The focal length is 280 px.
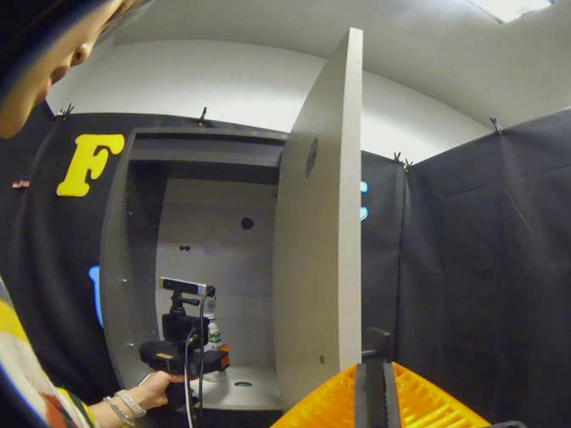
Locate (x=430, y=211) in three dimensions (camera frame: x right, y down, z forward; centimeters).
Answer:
(61.8, -2.3, 104.1)

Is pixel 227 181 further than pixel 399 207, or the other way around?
pixel 399 207

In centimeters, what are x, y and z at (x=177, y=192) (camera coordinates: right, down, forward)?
(-31.8, -7.7, 74.8)

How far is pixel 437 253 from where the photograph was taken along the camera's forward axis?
945 mm

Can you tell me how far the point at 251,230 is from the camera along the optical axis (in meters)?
0.754

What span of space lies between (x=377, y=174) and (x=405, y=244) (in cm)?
39.6

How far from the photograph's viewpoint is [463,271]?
821 mm

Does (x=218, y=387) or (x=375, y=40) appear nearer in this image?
(x=218, y=387)

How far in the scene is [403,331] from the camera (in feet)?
3.158

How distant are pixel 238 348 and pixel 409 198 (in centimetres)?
102.8

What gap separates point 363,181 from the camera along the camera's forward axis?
3.917 feet

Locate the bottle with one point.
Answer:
(214, 335)

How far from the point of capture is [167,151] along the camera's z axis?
21.71 inches

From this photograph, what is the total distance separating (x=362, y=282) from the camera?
40.56 inches

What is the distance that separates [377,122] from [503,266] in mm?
1122

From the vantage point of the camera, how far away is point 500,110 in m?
1.677

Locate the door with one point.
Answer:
[324,219]

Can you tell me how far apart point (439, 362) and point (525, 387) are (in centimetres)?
38.3
